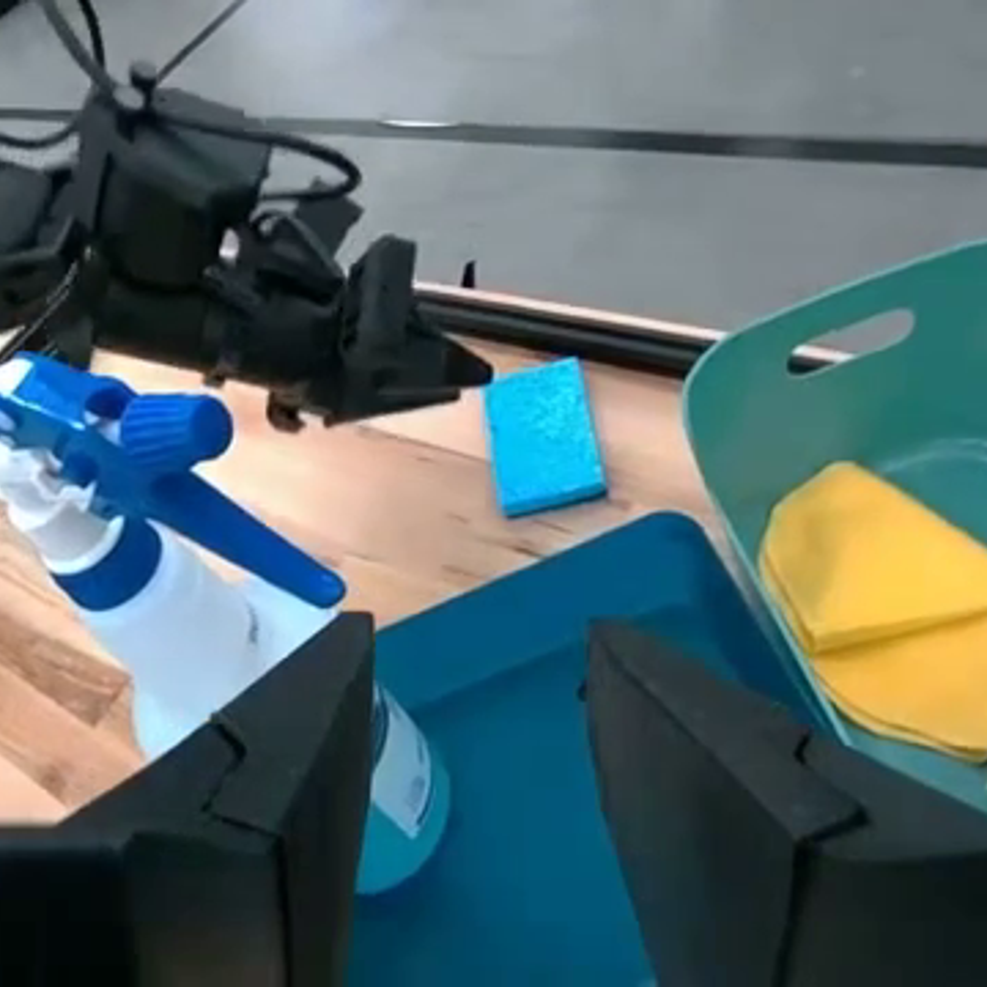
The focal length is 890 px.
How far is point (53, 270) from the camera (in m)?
0.395
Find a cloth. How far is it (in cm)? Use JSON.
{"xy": [919, 615], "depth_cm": 41.0}
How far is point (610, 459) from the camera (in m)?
0.540
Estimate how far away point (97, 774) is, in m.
0.524
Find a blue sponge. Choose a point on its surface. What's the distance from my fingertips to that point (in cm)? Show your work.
Where the fingertips would meet: at (485, 650), depth: about 10.9 cm
Blue sponge: at (546, 464), depth: about 53.4 cm
Ahead = object depth - fingertip depth = 53.4 - 10.9 = 42.5 cm
Right of the fingertips: about 7.8 cm
Down from the fingertips: about -3.8 cm
Total distance = sqrt(ahead^2 + right^2 + down^2) = sqrt(42.5^2 + 7.8^2 + (-3.8)^2) = 43.4 cm
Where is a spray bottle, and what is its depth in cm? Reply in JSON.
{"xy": [58, 442], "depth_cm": 20.5}
